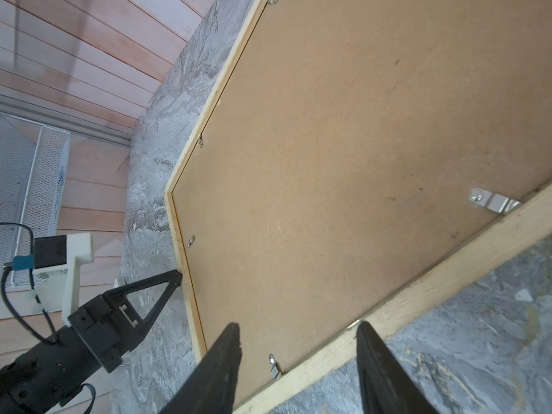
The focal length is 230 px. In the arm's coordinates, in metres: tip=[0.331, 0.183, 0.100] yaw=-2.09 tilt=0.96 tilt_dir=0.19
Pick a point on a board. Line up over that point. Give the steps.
Board: at (406, 102)
Where the gripper would land: (371, 305)
Gap right in the picture ≈ 0.034 m
Gap up in the picture ≈ 0.116 m
Picture right, in the arm's axes = (cos(yaw), sin(yaw)) = (cos(-2.09), sin(-2.09)) = (-0.496, -0.868)
Picture up, in the arm's axes = (-sin(yaw), cos(yaw)) = (0.868, -0.496)
Move = gap right * picture right + gap up * picture up = 0.034 * (-0.496, -0.868) + 0.116 * (0.868, -0.496) = (0.084, -0.087) m
Target = tip + move = (0.331, 0.183) + (0.084, -0.087) = (0.415, 0.096) m
Distance to move = sqrt(0.084^2 + (-0.087)^2) = 0.121 m
Lined up to begin with (within 0.02 m)? 0.121 >= 0.02, so no
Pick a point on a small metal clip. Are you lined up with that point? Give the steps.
Small metal clip: at (491, 200)
Where the gripper would land: (371, 305)
Gap right in the picture ≈ 0.066 m
Gap up in the picture ≈ 0.053 m
Picture right, in the arm's axes = (cos(yaw), sin(yaw)) = (cos(-2.09), sin(-2.09)) = (-0.496, -0.868)
Picture up, in the arm's axes = (-sin(yaw), cos(yaw)) = (0.868, -0.496)
Move = gap right * picture right + gap up * picture up = 0.066 * (-0.496, -0.868) + 0.053 * (0.868, -0.496) = (0.013, -0.084) m
Target = tip + move = (0.331, 0.183) + (0.013, -0.084) = (0.344, 0.099) m
Distance to move = sqrt(0.013^2 + (-0.084)^2) = 0.085 m
Lined up (within 0.02 m)? 0.085 >= 0.02, so no
